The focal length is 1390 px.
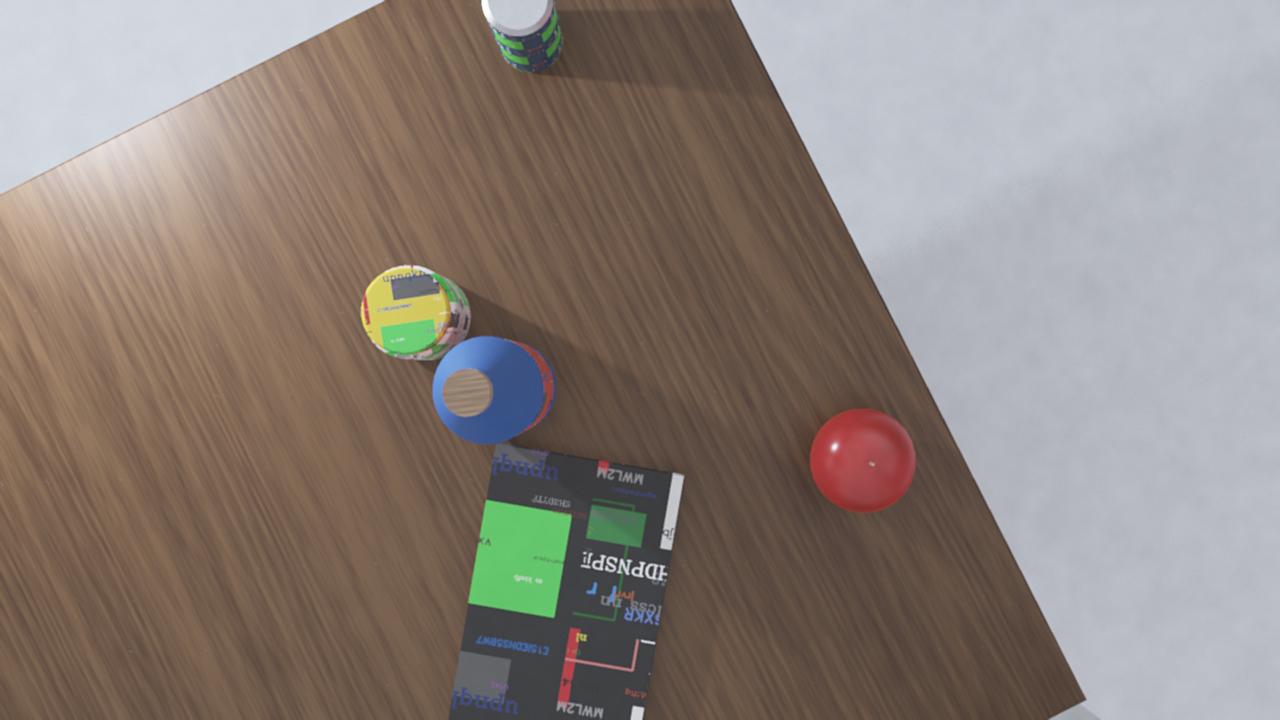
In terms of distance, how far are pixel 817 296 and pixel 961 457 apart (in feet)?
0.594

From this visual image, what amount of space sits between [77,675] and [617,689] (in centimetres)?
45.3

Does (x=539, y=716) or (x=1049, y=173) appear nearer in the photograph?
(x=539, y=716)

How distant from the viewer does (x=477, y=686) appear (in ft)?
3.744

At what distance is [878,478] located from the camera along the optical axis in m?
1.086

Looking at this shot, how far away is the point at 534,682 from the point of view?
3.744 ft

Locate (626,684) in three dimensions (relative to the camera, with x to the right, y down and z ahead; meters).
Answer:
(-0.011, 0.267, 1.141)

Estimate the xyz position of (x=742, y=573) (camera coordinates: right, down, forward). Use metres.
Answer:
(0.086, 0.179, 1.161)

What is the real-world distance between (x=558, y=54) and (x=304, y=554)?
18.46 inches

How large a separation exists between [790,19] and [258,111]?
1.004 m

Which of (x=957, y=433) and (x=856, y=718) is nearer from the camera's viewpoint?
(x=856, y=718)

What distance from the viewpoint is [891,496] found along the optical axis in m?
1.097

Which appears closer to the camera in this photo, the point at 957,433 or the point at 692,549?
the point at 692,549

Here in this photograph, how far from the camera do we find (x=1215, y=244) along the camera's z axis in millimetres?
1967

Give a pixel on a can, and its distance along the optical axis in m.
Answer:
(525,32), 1.033 m

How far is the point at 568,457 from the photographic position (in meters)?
1.143

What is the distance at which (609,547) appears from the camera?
114.2cm

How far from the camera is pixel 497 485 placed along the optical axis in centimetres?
114.2
